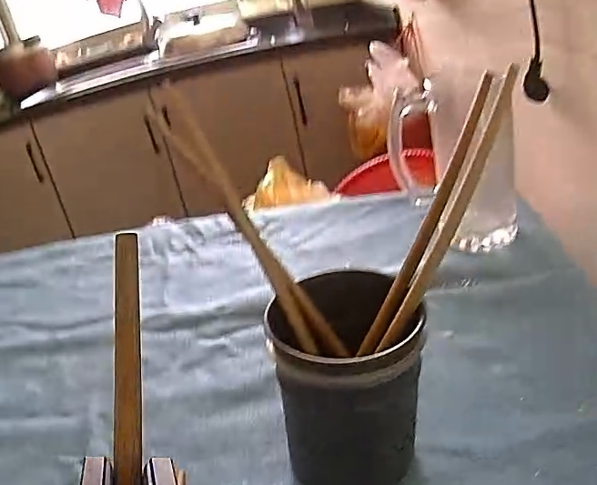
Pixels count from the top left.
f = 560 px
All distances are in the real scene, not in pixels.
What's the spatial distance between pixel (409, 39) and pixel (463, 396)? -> Approx. 116.5cm
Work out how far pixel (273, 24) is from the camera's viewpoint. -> Approx. 181.3cm
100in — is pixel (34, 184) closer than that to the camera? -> Yes
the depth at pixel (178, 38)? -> Approx. 157.8cm
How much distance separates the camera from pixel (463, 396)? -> Approx. 34.8cm
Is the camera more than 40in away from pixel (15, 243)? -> Yes
